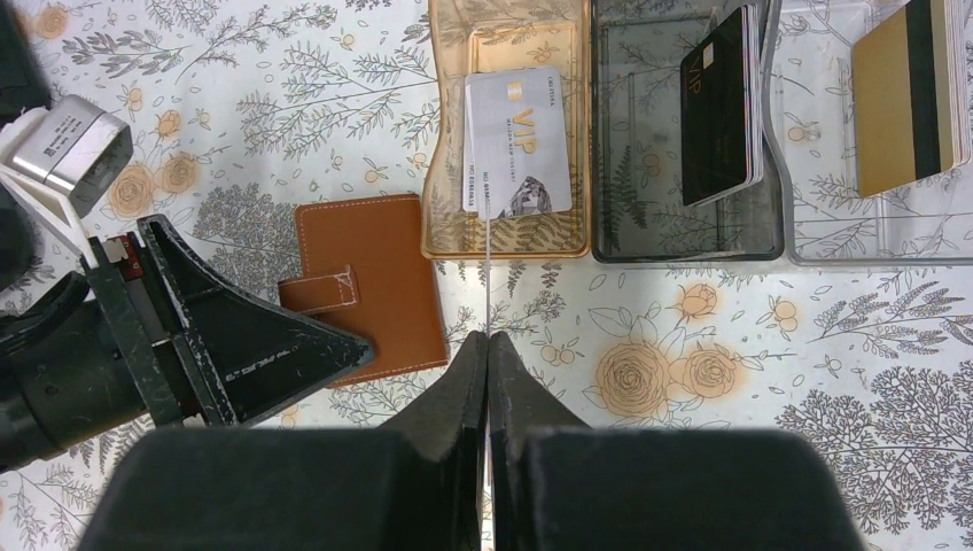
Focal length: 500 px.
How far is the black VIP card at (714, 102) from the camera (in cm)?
25.9
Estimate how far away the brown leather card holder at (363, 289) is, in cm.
28.2
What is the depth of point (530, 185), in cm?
28.7
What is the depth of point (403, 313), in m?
0.284
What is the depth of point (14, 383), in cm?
20.1
